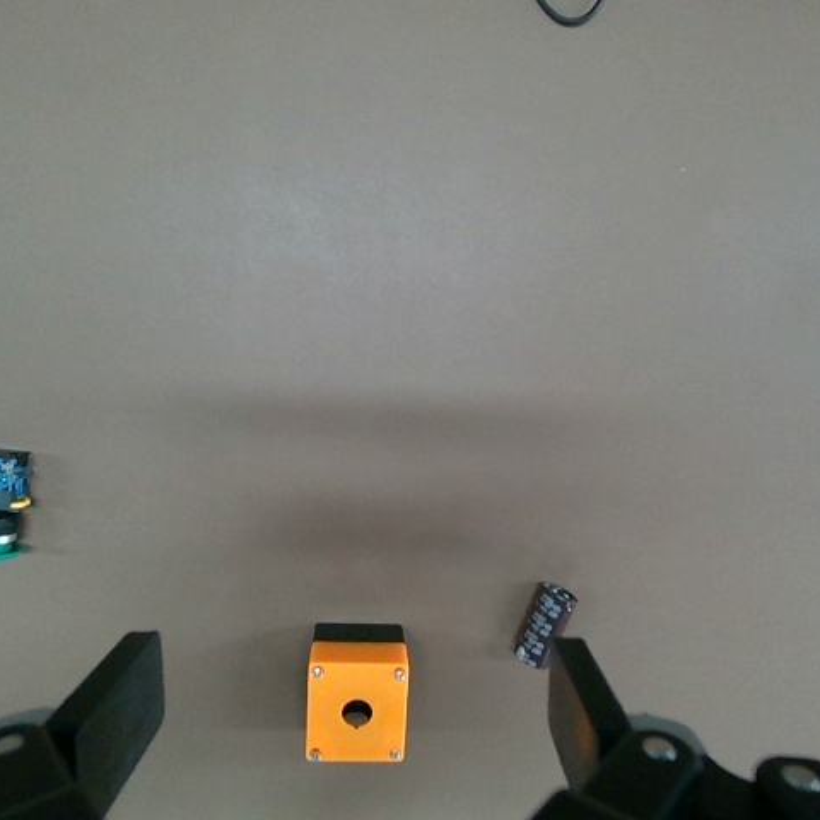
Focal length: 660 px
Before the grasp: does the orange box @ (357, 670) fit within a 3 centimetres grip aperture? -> nope
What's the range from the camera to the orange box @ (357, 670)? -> 47 centimetres
